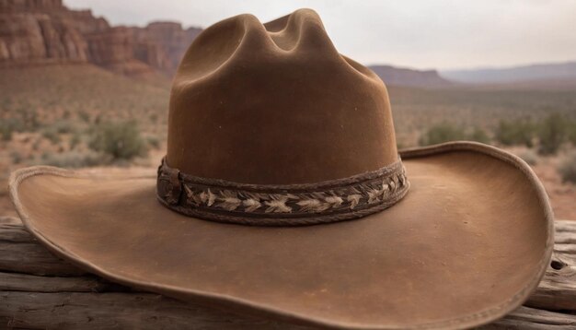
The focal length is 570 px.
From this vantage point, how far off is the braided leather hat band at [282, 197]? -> 41.8 centimetres
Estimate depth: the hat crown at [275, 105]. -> 42.0 centimetres
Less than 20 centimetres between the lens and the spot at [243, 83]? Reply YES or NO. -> NO
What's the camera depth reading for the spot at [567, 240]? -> 46.4 centimetres
